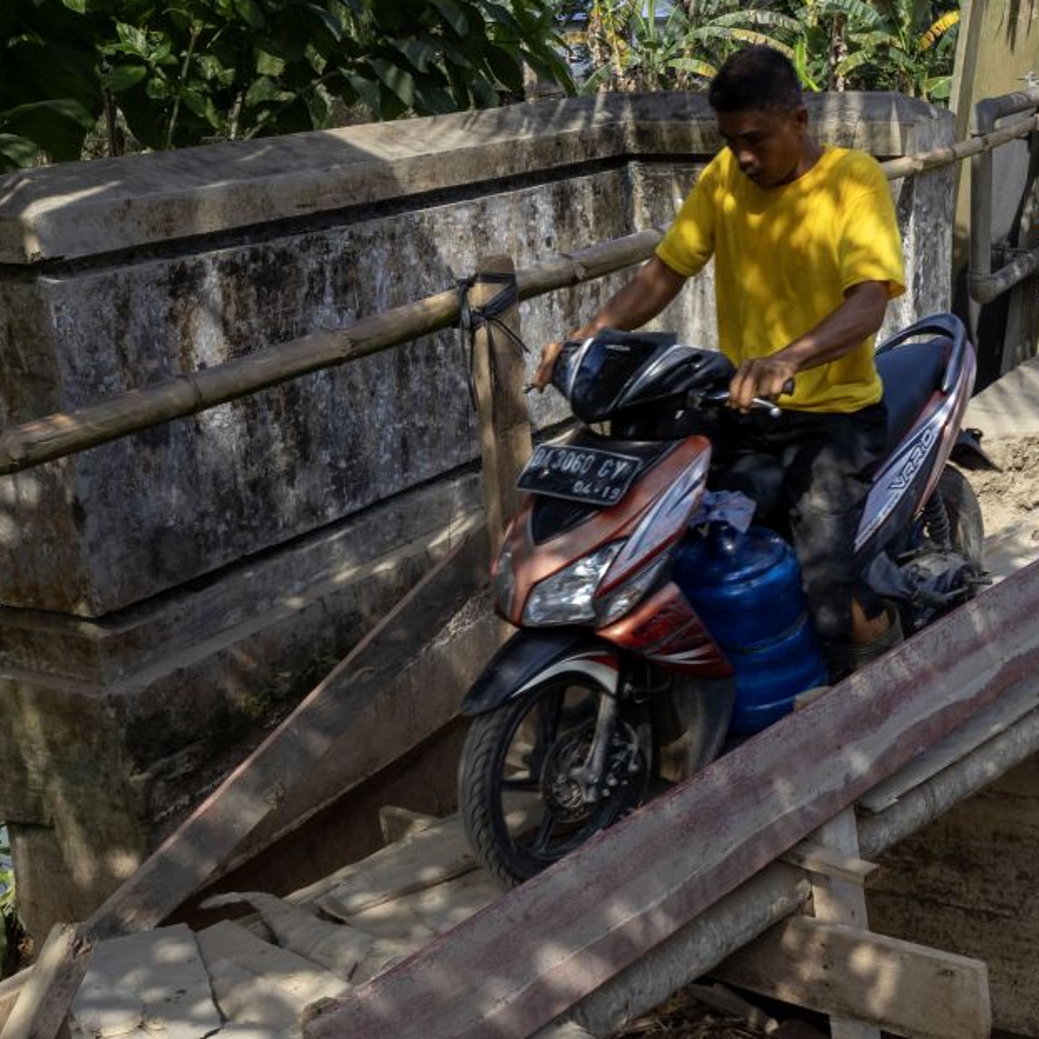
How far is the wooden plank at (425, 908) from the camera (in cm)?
353.5
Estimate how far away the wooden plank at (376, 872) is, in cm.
368.2
